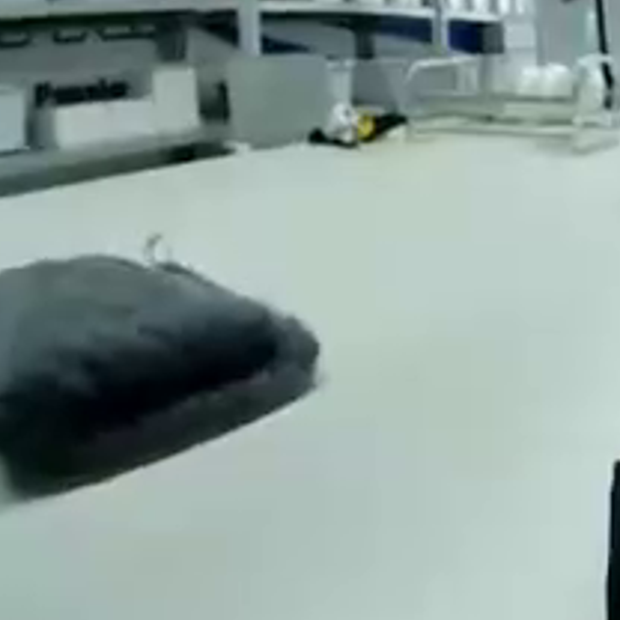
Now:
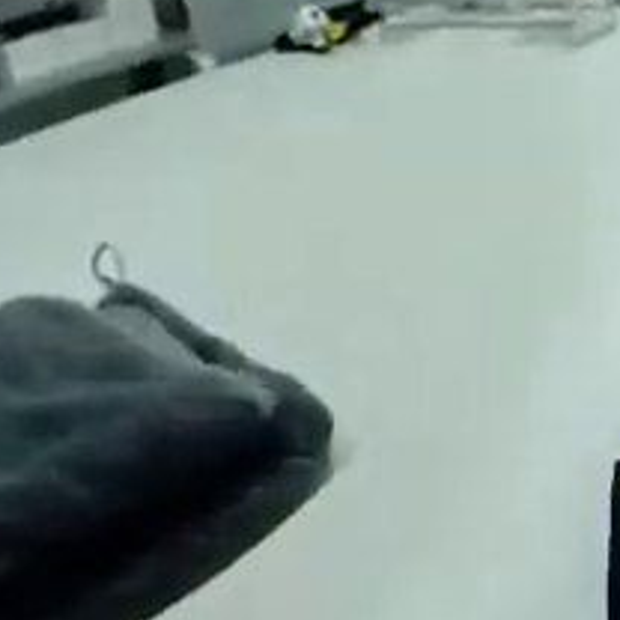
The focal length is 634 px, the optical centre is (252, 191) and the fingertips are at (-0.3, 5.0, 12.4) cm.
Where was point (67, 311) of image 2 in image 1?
[127, 263]
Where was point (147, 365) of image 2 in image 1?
[190, 291]
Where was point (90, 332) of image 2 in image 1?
[145, 275]
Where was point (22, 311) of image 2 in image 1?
[91, 261]
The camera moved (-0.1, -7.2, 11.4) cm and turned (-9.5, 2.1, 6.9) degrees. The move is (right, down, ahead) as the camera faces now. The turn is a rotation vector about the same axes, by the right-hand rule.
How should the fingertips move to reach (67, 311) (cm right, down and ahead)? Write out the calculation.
Same point in image 1: (127, 263)
Lens distortion: small
With the camera's turn undone = (127, 263) rotated by (9.5, -2.1, -6.9) degrees = (107, 174)
Disparity in y = 174 − 311 = -137 px
Pixels from centre = 174 − 191 = -17 px
Depth = (focal length × move down − pixels from centre × move ahead) / disparity = (634 × (-7.2) − (-17) × 11.4) / (-137) = (-4564.8 − (-193.8)) / (-137) = -4371 / (-137) = 31.9 cm
Right of the camera ≈ -9.7 cm
Down from the camera ≈ 6.3 cm
Offset = (right, down, depth) − fingertips = (-9.7, 6.3, 31.9) − (-0.3, 5.0, 12.4) = (-9.4, 1.3, 19.5) cm
Between the fingers? no
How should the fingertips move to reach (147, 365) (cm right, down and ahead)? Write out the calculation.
Same point in image 1: (190, 291)
Lens distortion: small
With the camera's turn undone = (190, 291) rotated by (9.5, -2.1, -6.9) degrees = (174, 194)
Disparity in y = 194 − 365 = -171 px
Pixels from centre = 194 − 191 = 3 px
Depth = (focal length × move down − pixels from centre × move ahead) / disparity = (634 × (-7.2) − 3 × 11.4) / (-171) = (-4564.8 − 34.2) / (-171) = -4599 / (-171) = 26.9 cm
Right of the camera ≈ -4.6 cm
Down from the camera ≈ 7.6 cm
Offset = (right, down, depth) − fingertips = (-4.6, 7.6, 26.9) − (-0.3, 5.0, 12.4) = (-4.3, 2.6, 14.5) cm
Between the fingers? no
